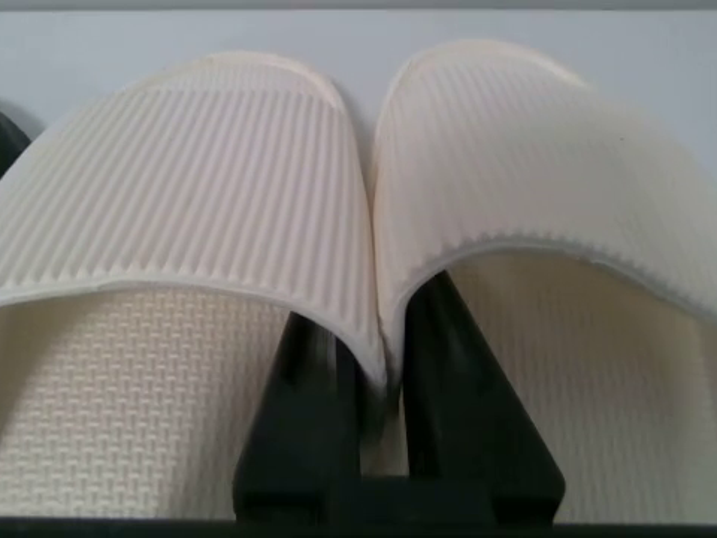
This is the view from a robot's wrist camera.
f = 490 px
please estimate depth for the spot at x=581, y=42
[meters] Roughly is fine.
Roughly 0.20 m.
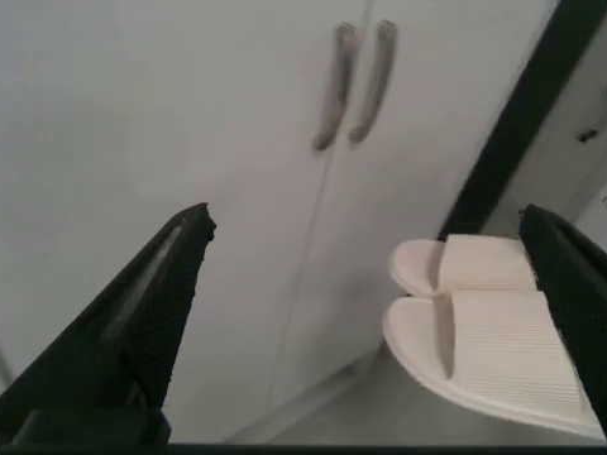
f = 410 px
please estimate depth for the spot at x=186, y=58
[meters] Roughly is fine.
Roughly 0.21 m.
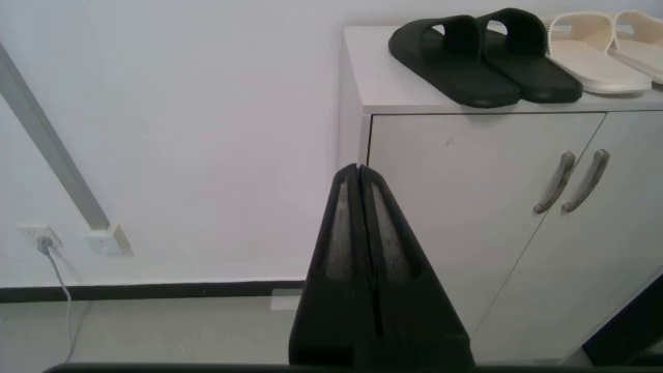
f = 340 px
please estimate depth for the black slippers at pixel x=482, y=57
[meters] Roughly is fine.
Roughly 0.37 m.
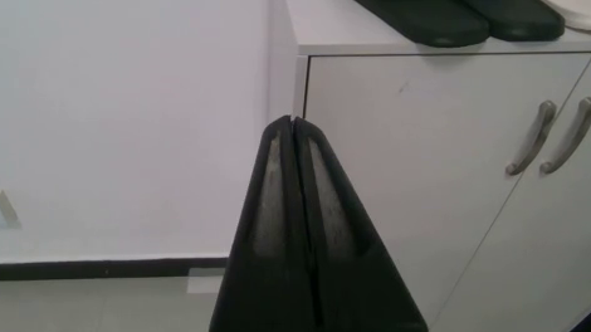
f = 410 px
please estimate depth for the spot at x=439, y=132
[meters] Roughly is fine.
Roughly 0.38 m.
